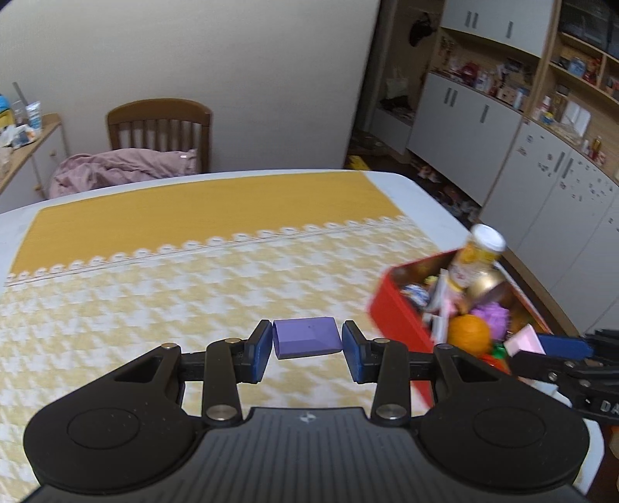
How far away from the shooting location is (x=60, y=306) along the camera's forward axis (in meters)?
0.259

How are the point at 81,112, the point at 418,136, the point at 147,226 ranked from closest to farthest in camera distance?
1. the point at 147,226
2. the point at 81,112
3. the point at 418,136

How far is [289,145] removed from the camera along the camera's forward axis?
125.2cm

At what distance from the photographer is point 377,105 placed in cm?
276.7

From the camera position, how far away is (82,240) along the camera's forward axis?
1.122ft

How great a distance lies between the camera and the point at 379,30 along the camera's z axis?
7.364 ft

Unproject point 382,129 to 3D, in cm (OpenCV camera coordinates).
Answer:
(80.3, -136.4, 277.9)

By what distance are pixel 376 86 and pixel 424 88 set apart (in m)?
0.691

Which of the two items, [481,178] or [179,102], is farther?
[481,178]

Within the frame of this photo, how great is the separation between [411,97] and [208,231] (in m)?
3.040

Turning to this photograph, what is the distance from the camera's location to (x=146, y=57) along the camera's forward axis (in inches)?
28.90

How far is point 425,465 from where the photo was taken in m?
0.042

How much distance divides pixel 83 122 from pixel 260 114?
2.440ft

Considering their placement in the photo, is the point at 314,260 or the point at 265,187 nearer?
the point at 314,260

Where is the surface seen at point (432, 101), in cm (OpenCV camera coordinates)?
(108.9, -135.8, 207.2)

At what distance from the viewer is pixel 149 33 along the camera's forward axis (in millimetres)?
674

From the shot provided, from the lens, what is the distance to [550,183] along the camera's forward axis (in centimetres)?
132.3

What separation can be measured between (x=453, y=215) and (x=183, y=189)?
209.5 cm

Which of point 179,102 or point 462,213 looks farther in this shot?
point 462,213

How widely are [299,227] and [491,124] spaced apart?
80.09 inches

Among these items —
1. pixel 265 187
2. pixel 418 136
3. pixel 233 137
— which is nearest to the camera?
pixel 265 187

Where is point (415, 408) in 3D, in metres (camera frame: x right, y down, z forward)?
(0.110, 0.153, 0.252)

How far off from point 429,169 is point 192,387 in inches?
105.14
